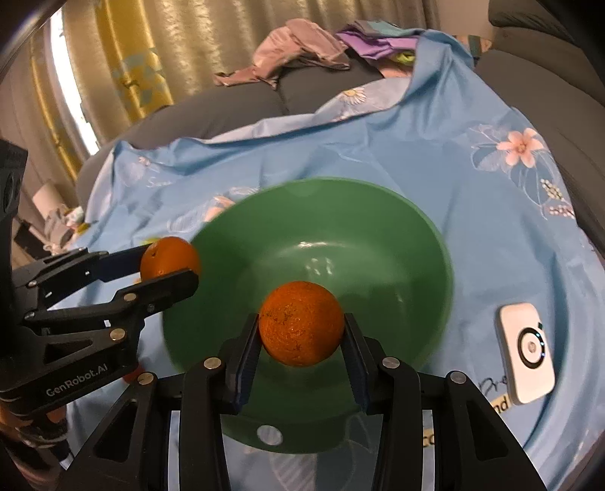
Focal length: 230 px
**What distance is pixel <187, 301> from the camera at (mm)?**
174

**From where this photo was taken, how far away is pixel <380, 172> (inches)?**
13.7

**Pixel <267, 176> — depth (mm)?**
388

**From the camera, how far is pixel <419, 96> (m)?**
0.393

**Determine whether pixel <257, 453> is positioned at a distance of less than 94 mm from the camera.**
No.

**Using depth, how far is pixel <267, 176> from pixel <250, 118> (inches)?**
9.7

